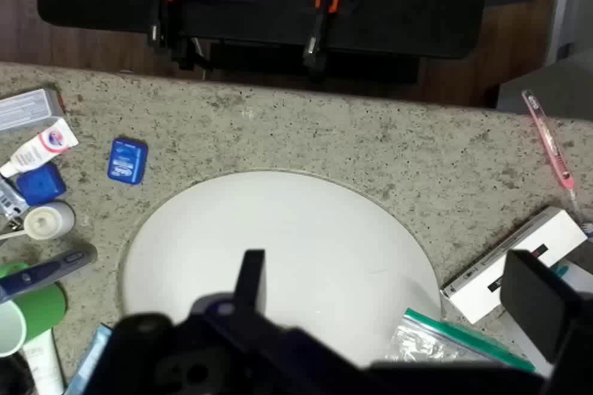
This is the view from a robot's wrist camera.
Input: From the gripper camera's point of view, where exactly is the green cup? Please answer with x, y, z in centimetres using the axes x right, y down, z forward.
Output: (-34.1, 12.5, 50.5)
